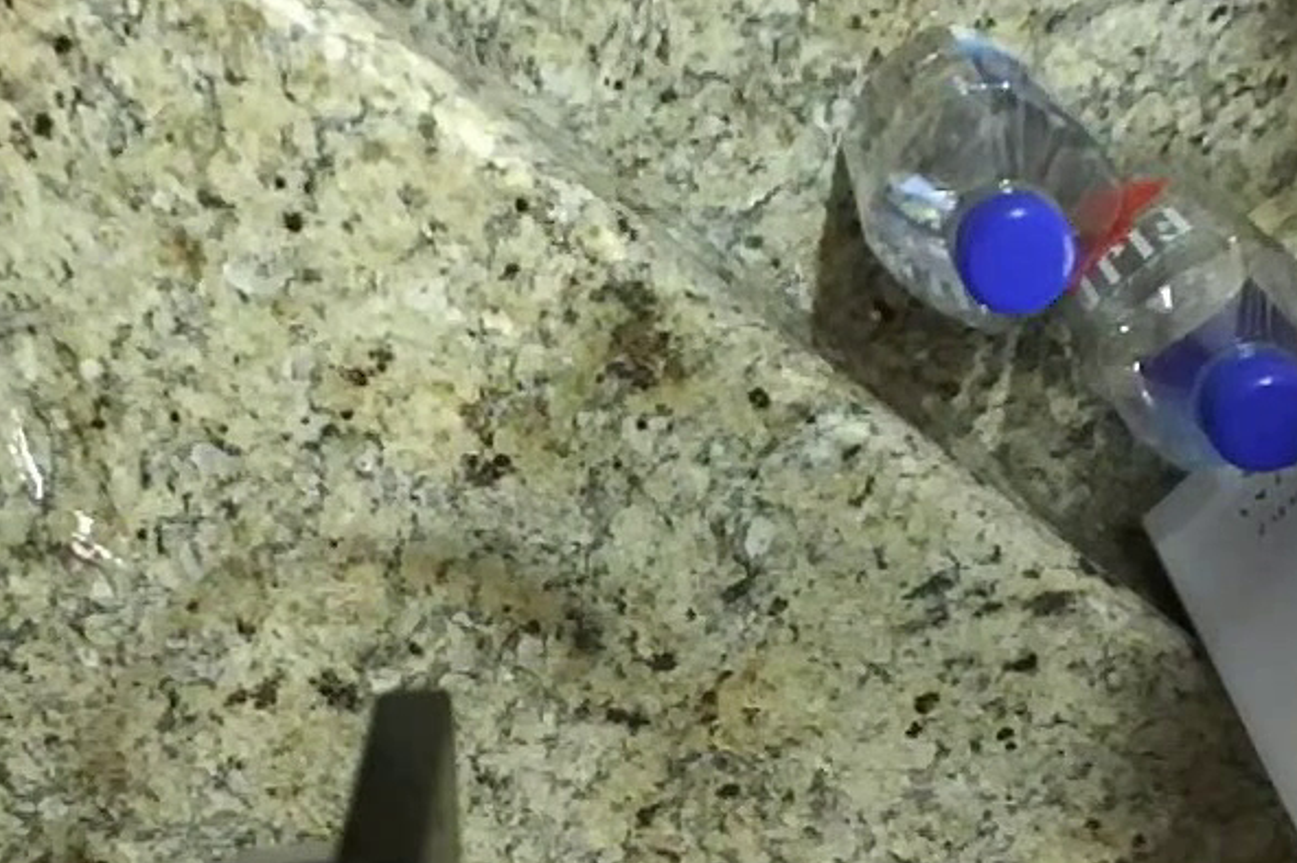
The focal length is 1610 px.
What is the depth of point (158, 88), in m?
0.474
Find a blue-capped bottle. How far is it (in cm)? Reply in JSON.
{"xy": [984, 174], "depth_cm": 44.1}
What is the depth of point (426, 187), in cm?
48.2
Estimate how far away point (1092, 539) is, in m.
0.630
